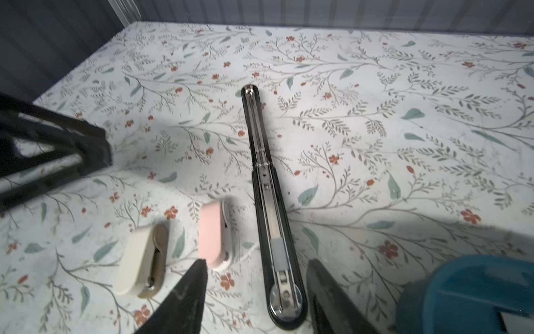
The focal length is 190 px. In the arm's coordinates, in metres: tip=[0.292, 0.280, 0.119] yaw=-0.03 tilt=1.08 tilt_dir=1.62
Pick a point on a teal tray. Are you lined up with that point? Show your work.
Teal tray: at (462, 288)
Spot straight below the gripper: (269, 283)
Offset right in the picture ≈ 0.155 m
Offset up in the picture ≈ -0.005 m
Picture right, in the arm's axes = (cos(yaw), sin(yaw)) = (cos(-0.03), sin(-0.03)) = (1.000, -0.030)
Picture up, in the arm's axes = (-sin(yaw), cos(yaw)) = (0.030, 1.000)
Move = offset right · picture right + offset up · picture up = 0.155 · (1.000, -0.030) + (-0.005) · (0.030, 1.000) = (0.155, -0.010) m
Goal = tip + move = (0.292, 0.280) + (0.155, -0.010) = (0.447, 0.270) m
Length of the move = √(0.155² + (-0.010)²) = 0.155 m
Lined up (within 0.02 m)? 0.155 ≥ 0.02, so no
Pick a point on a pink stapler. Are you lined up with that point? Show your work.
Pink stapler: at (212, 234)
Spot straight below the gripper: (269, 283)
Offset right in the picture ≈ -0.051 m
Offset up in the picture ≈ 0.037 m
Picture right, in the arm's axes = (cos(yaw), sin(yaw)) = (cos(-0.03), sin(-0.03)) = (1.000, -0.030)
Picture up, in the arm's axes = (-sin(yaw), cos(yaw)) = (0.030, 1.000)
Move = offset right · picture right + offset up · picture up = -0.051 · (1.000, -0.030) + 0.037 · (0.030, 1.000) = (-0.050, 0.039) m
Goal = tip + move = (0.292, 0.280) + (-0.050, 0.039) = (0.242, 0.319) m
Length of the move = √((-0.050)² + 0.039²) = 0.063 m
Lined up (within 0.02 m)? 0.063 ≥ 0.02, so no
